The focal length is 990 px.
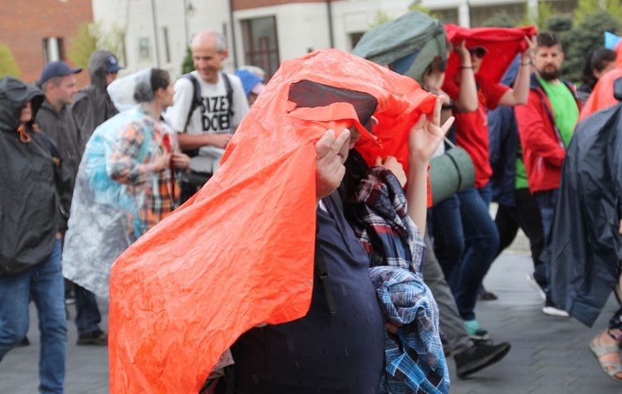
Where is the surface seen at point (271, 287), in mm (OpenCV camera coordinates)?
(-92, 211, 2320)

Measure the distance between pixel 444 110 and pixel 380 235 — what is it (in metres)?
3.57

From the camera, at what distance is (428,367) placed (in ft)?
9.05

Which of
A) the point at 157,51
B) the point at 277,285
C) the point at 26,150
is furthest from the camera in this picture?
the point at 157,51

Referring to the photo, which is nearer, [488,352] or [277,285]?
[277,285]

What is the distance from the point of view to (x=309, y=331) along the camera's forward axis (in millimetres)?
2564

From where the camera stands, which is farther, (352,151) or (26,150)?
(26,150)

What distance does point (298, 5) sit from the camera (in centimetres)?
3991

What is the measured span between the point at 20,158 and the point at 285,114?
11.1 feet

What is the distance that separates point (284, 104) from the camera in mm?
2533

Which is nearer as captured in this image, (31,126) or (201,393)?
(201,393)

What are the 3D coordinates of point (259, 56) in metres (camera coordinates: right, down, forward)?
(-2.12, -5.84, 41.44)

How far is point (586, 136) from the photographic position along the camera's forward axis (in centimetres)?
555

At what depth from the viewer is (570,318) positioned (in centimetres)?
749

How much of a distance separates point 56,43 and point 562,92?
40463 millimetres

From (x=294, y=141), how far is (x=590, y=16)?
1775cm

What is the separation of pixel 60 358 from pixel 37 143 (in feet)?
4.01

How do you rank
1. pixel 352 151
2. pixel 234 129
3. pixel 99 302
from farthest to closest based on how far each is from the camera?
pixel 99 302
pixel 234 129
pixel 352 151

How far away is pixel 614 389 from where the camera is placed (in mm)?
5586

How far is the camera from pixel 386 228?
9.46 ft

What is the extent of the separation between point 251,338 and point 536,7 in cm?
2704

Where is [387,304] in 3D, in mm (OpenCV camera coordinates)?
(210, 292, 2717)

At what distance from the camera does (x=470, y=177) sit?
244 inches
